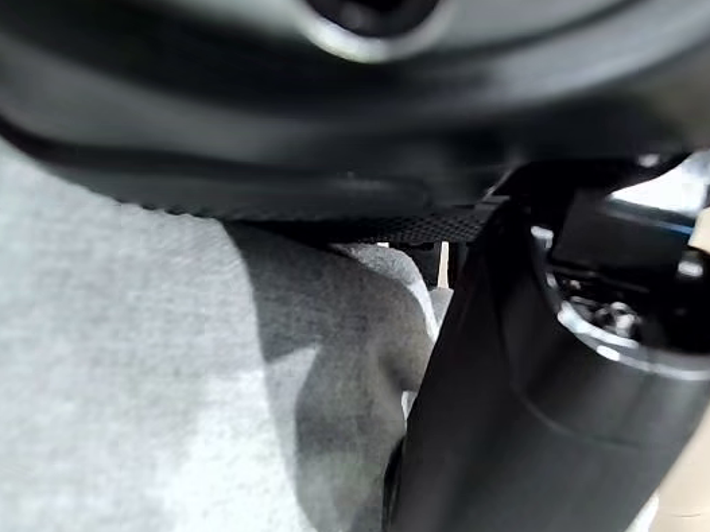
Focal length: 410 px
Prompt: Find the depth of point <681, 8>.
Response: Estimated at 1.6 in.

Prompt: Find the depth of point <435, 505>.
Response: Estimated at 2.9 in.

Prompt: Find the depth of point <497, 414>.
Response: Estimated at 2.4 in.

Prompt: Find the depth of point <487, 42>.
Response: Estimated at 1.8 in.

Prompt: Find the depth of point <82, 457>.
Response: Estimated at 2.6 in.

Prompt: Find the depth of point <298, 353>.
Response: Estimated at 3.2 in.

